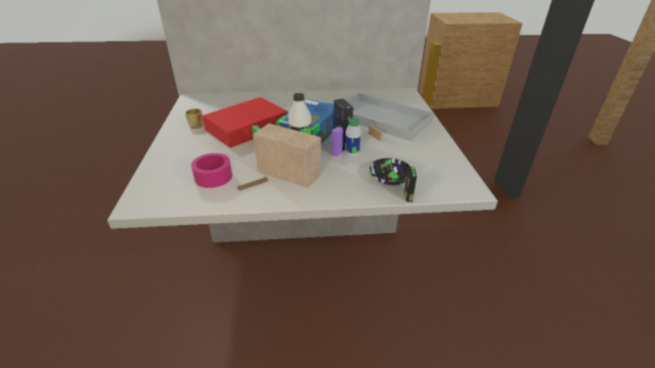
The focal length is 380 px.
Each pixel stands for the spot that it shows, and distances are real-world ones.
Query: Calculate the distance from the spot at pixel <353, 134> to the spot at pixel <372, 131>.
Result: Approximately 16.5 cm.
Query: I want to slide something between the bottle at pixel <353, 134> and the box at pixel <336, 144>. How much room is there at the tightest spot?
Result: Approximately 1.0 cm.
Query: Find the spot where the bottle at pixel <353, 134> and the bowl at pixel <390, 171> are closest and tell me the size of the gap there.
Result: Approximately 8.0 cm.
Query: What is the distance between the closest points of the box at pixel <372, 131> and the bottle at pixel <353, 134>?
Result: Approximately 9.9 cm.
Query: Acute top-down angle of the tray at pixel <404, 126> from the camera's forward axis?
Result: Approximately 55°.
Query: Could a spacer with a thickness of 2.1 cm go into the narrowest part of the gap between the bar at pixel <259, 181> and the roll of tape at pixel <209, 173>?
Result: Yes.
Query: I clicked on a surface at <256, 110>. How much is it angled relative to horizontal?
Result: Approximately 0°.
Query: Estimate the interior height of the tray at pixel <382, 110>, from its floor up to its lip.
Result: Approximately 3.1 cm.
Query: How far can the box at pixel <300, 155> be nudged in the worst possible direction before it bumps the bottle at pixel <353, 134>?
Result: Approximately 12.7 cm.
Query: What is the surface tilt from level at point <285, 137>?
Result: Approximately 2°.
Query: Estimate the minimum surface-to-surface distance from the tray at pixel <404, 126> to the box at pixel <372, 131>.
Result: Approximately 3.1 cm.
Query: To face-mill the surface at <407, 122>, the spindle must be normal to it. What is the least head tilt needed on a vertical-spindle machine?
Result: Approximately 0°.
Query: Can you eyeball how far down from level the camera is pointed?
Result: Approximately 36°.
